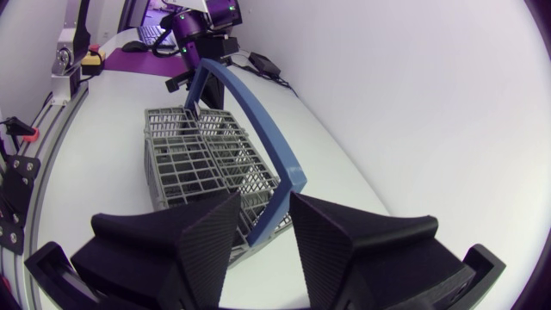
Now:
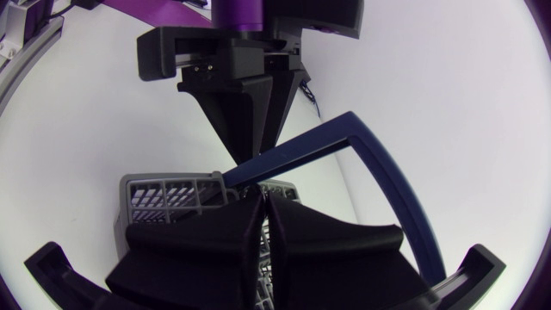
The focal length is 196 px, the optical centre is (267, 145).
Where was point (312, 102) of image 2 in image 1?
[288, 88]
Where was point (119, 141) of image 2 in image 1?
[142, 131]
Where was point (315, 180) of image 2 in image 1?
[294, 137]
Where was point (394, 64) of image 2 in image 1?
[337, 27]
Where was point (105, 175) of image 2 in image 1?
[137, 146]
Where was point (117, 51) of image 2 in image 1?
[127, 92]
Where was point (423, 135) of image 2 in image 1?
[379, 70]
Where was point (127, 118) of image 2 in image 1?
[145, 121]
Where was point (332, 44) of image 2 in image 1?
[288, 36]
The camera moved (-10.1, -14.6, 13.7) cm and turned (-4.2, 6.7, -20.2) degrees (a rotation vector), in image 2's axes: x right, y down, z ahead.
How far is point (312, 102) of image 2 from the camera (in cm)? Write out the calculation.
In image 1: (288, 88)
Lens distortion: small
With the camera's turn undone = (288, 88) rotated by (4.2, -6.7, 20.2) degrees = (287, 80)
Parallax in x = 287 - 312 = -25 px
Pixels from centre = 287 - 267 = 20 px
Depth = (focal length * move right - pixels from centre * move ahead) / parallax = (196 * (-10.1) - 20 * 13.7) / (-25) = (-1979.6 - 274) / (-25) = -2253.6 / (-25) = 90.1 cm
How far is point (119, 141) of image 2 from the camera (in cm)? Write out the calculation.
In image 1: (142, 131)
Lens distortion: too large to triangulate
Estimated depth ~ 18.1 cm
